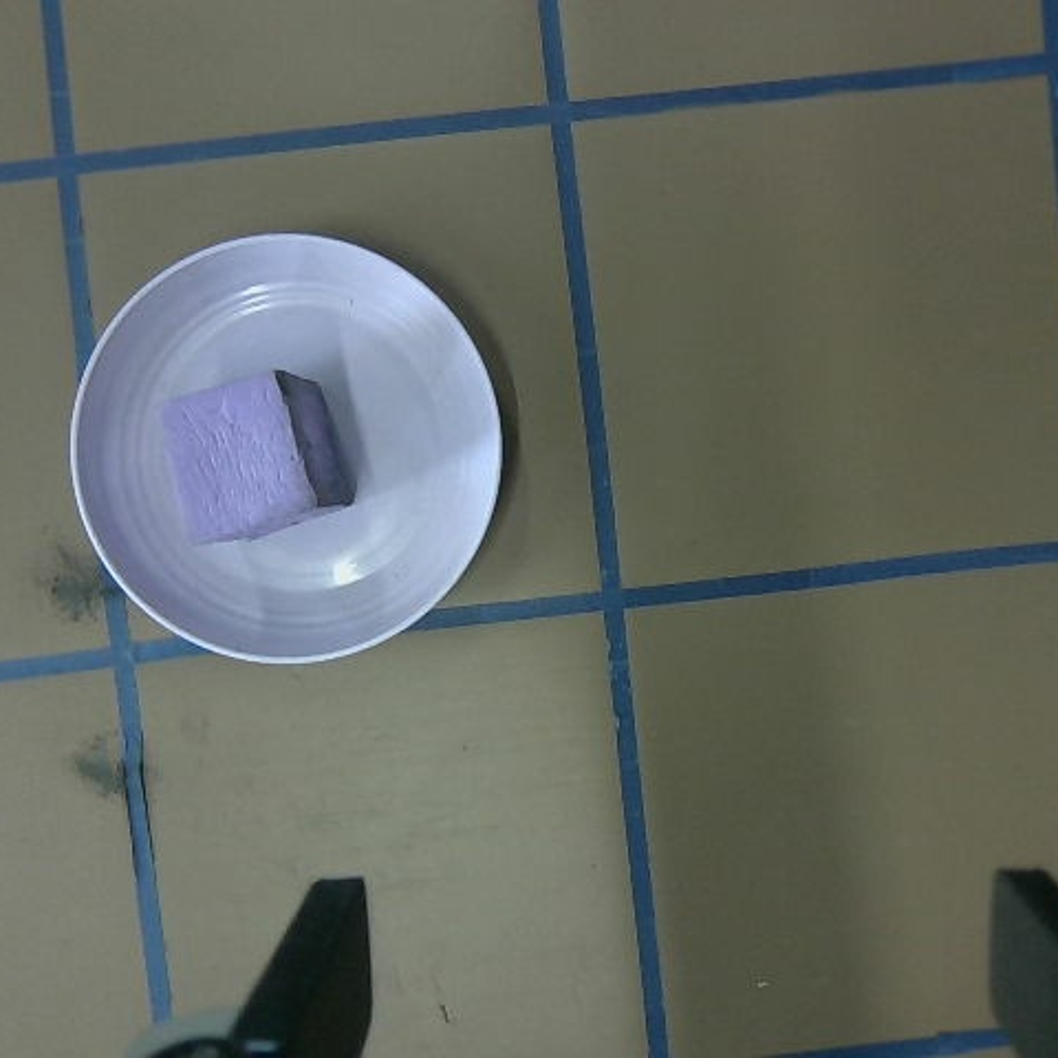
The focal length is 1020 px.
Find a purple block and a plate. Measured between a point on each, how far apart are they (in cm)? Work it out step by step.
Purple block: at (250, 441), depth ~ 43.4 cm
Plate: at (314, 307), depth ~ 49.0 cm
Difference in the image plane ~ 7.0 cm
Depth difference = 49.0 - 43.4 = 5.6 cm
Distance = sqrt(difference in the image plane**2 + depth difference**2) = sqrt(7.0**2 + 5.6**2) = 9.0 cm
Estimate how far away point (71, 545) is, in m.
0.494
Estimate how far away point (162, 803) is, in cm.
49.7
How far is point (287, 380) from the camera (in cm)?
44.4
